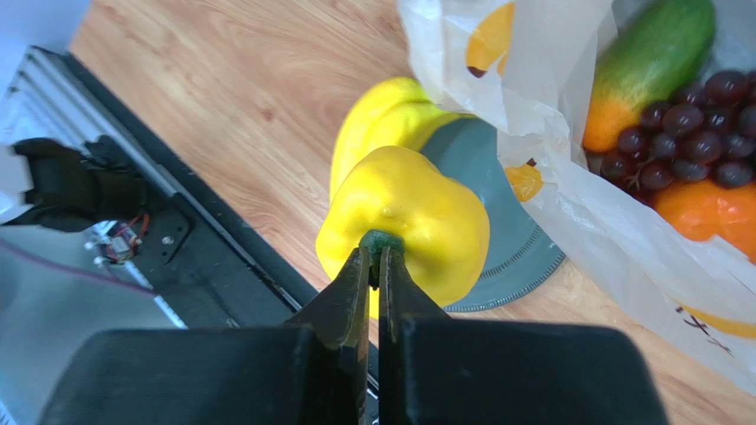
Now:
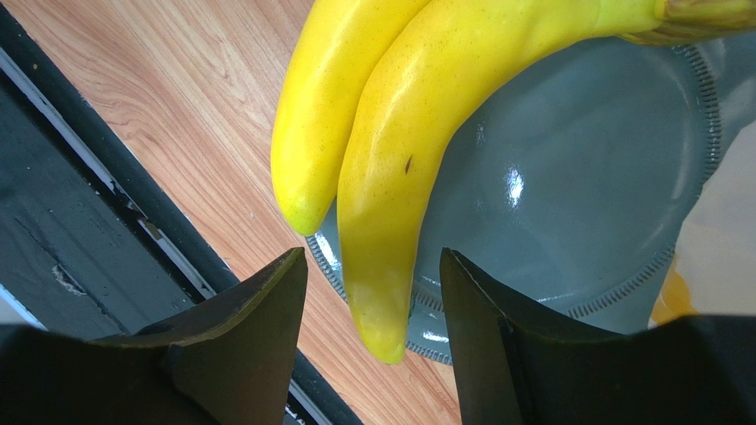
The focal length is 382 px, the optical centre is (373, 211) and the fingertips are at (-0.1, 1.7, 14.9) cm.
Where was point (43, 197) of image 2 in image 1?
[223, 279]
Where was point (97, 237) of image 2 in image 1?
[250, 295]
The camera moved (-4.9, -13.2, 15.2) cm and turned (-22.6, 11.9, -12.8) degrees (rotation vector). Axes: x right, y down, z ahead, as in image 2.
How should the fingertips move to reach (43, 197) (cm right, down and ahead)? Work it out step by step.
Match in image 1: (223, 279)
Lens distortion: small
With the camera's turn undone = (223, 279) rotated by (22.6, -11.9, 12.8) degrees = (120, 75)
Shift in y = 75 - 197 = -122 px
Pixels from centre = 75 - 211 = -136 px
Depth = (focal length * move down - pixels from centre * move ahead) / shift = (382 * (-13.2) - (-136) * 15.2) / (-122) = (-5042.4 - (-2067.2)) / (-122) = -2975.2 / (-122) = 24.4 cm
Right of the camera ≈ -21.4 cm
Down from the camera ≈ -0.9 cm
From the fingertips = (right, down, depth) - fingertips = (-21.4, -0.9, 24.4) - (-0.1, 1.7, 14.9) = (-21.3, -2.6, 9.5) cm
Would the fingertips close on that exact spot? no
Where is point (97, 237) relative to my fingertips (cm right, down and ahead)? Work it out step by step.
Match in image 1: (250, 295)
Lens distortion: small
With the camera's turn undone = (250, 295) rotated by (22.6, -11.9, 12.8) degrees = (153, 101)
Shift in y = 101 - 237 = -136 px
Pixels from centre = 101 - 211 = -110 px
Depth = (focal length * move down - pixels from centre * move ahead) / shift = (382 * (-13.2) - (-110) * 15.2) / (-136) = (-5042.4 - (-1672)) / (-136) = -3370.4 / (-136) = 24.8 cm
Right of the camera ≈ -18.1 cm
Down from the camera ≈ 1.7 cm
From the fingertips = (right, down, depth) - fingertips = (-18.1, 1.7, 24.8) - (-0.1, 1.7, 14.9) = (-18.0, 0.0, 9.9) cm
Would the fingertips close on that exact spot? no
